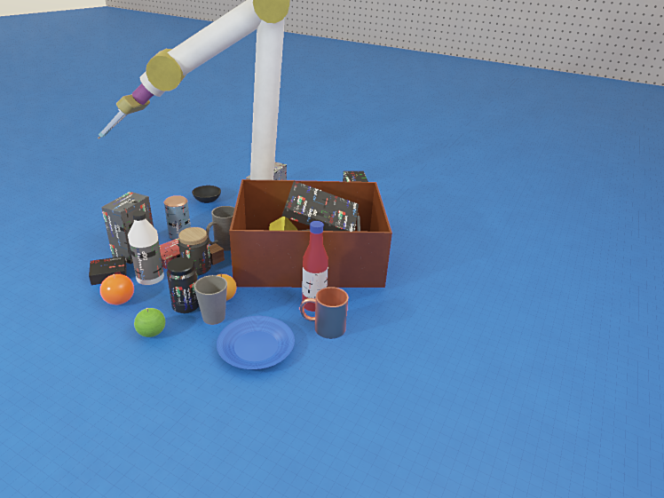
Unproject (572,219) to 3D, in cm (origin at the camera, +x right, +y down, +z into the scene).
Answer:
(82.7, -10.1, 170.5)

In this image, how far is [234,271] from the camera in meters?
1.27

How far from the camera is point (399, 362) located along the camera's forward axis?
1.09 meters

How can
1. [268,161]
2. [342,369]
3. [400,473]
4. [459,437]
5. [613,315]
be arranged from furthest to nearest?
1. [268,161]
2. [613,315]
3. [342,369]
4. [459,437]
5. [400,473]

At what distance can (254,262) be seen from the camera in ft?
4.12

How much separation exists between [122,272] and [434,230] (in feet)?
3.07

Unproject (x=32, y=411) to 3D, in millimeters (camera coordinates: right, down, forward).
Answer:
(-565, 306, 938)

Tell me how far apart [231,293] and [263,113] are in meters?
0.52

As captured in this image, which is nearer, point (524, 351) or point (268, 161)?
point (524, 351)

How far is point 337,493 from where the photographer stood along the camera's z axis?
2.723ft

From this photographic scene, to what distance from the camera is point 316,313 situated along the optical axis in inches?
44.60

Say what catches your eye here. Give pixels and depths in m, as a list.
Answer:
- jar [195,248]: 1.275 m
- mug [221,226]: 1.393 m
- cup [211,302]: 1.120 m
- bowl [206,193]: 1.719 m

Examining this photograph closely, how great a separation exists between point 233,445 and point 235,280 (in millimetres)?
476

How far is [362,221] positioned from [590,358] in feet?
2.39

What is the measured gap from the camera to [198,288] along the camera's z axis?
45.25 inches

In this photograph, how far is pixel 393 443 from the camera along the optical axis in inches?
36.07

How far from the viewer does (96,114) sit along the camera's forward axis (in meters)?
2.40

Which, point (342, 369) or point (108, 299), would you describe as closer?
point (342, 369)
